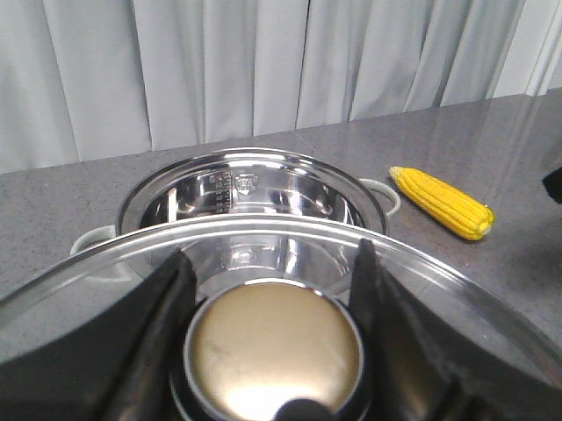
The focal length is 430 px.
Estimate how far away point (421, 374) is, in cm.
7.5
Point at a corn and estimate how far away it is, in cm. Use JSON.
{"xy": [469, 218], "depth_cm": 56.3}
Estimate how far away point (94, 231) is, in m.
0.369
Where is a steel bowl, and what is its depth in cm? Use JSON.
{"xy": [241, 180], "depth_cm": 48.3}
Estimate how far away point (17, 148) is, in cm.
65.6
